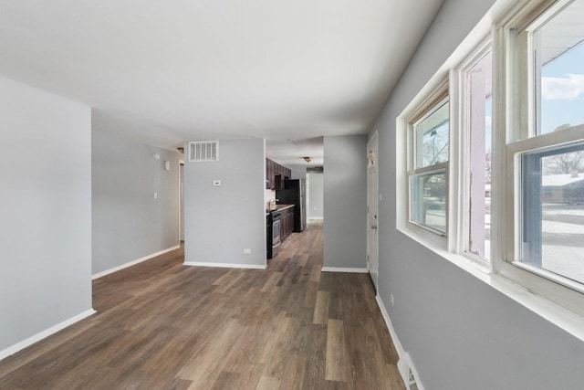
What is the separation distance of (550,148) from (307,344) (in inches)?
86.0

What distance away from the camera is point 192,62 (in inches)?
72.7

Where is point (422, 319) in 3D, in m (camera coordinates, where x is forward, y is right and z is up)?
(1.65, 0.86, -0.82)

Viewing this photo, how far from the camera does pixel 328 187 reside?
13.9ft

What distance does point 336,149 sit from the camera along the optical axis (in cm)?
423

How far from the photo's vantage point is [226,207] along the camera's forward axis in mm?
4582

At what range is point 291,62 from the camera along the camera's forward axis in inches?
73.4

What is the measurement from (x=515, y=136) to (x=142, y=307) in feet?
12.1

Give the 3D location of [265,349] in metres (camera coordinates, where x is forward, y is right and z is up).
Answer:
(2.18, -0.24, -1.35)

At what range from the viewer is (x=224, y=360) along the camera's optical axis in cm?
203

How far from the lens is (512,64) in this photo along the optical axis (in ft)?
3.01

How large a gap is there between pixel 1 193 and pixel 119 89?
1.29 m

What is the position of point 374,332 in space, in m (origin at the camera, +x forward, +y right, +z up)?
(2.40, 0.80, -1.33)

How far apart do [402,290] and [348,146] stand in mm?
2668

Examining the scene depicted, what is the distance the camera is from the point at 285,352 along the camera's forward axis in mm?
2133

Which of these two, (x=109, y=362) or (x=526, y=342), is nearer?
(x=526, y=342)

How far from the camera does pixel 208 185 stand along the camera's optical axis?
4629 mm

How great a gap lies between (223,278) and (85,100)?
292cm

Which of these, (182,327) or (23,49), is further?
(182,327)

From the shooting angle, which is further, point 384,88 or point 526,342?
point 384,88

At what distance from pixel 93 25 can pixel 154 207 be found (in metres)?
4.38

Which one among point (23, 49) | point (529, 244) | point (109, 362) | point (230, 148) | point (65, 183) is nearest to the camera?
point (529, 244)

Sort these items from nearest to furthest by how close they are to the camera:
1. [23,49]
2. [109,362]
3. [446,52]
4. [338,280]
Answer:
[446,52]
[23,49]
[109,362]
[338,280]
